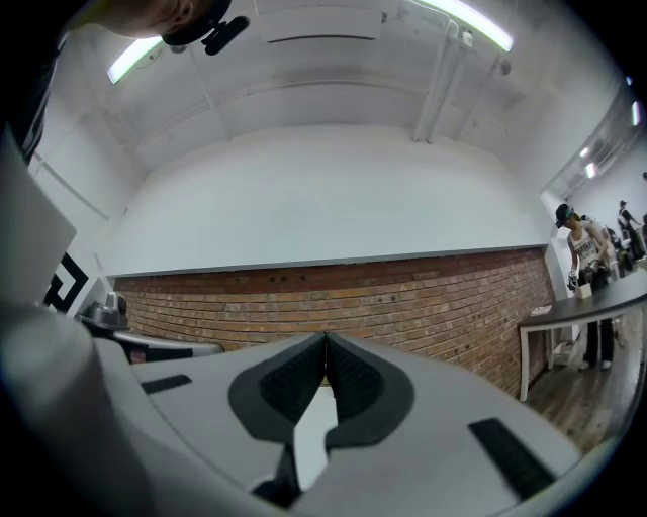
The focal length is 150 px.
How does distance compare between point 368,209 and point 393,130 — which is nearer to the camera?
point 368,209

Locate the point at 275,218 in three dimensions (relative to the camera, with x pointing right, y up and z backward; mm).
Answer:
(-327, 257, -944)

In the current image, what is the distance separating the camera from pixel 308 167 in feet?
3.759

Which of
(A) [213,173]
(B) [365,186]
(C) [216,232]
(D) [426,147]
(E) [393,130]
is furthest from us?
(E) [393,130]

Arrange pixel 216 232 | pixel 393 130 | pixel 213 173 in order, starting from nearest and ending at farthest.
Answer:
pixel 216 232 → pixel 213 173 → pixel 393 130

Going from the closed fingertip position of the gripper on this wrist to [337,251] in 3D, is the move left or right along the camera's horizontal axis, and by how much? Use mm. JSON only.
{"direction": "right", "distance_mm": 68}

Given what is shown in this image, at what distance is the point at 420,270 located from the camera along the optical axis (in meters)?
0.936

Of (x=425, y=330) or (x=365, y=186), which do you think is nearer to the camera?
(x=425, y=330)

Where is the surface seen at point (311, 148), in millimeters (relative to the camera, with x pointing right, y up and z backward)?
(-135, 1034, -1259)

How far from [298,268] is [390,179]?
982 mm

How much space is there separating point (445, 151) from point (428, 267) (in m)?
1.555

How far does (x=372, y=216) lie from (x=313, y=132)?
1285 millimetres

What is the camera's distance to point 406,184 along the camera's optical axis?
3.489ft

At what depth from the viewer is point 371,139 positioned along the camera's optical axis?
1.337 m

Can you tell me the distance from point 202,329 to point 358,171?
1638 millimetres

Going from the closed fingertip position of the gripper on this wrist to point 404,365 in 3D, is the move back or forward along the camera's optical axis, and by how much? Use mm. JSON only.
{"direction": "back", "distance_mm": 50}

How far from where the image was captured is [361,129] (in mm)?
1432

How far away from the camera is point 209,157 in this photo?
1356 millimetres

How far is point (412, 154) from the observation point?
1.244m

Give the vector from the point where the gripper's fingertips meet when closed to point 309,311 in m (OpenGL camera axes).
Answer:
(-0.088, -0.258, -0.754)

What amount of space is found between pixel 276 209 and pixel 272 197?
0.422 ft

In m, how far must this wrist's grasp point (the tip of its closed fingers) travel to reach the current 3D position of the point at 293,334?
0.821

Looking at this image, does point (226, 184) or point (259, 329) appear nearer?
point (259, 329)

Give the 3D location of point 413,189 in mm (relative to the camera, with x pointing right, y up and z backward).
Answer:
(688, 542, -1043)

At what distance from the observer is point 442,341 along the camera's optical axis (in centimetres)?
75.1

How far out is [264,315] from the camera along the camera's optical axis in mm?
852

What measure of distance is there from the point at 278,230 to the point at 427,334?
3.663 feet
